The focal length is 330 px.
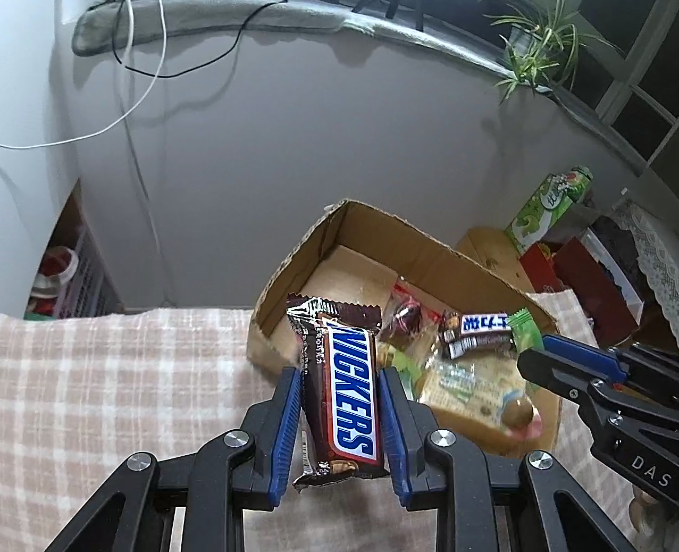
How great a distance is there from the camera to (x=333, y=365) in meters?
0.110

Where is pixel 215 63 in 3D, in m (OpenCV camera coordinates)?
(-0.194, -0.338, 0.409)

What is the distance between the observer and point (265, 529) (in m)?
0.175

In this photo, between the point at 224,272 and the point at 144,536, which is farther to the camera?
the point at 224,272

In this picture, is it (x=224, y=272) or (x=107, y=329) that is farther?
(x=224, y=272)

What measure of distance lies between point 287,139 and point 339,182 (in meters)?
0.154

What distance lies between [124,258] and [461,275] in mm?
765

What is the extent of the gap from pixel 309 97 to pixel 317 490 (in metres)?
0.551

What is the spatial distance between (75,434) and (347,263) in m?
0.297

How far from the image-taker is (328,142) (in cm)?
58.3

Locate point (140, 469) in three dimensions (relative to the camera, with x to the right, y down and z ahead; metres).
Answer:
(-0.050, 0.048, 0.061)

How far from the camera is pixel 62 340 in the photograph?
7.96 inches

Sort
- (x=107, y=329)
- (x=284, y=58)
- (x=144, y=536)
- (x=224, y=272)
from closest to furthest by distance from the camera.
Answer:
(x=144, y=536)
(x=107, y=329)
(x=284, y=58)
(x=224, y=272)

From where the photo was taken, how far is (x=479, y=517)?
0.049 m

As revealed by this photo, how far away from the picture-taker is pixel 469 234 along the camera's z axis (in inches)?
34.99

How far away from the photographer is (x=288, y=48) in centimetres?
41.9

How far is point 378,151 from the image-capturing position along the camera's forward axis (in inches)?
24.39

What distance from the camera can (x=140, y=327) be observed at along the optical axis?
0.769ft

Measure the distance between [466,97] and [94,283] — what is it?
3.030ft

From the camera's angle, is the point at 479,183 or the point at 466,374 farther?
the point at 479,183

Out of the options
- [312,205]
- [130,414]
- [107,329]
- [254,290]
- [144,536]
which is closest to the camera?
[144,536]

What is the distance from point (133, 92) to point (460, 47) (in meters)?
0.588

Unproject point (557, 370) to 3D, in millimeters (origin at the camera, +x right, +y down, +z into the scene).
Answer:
(108, 45, 131)
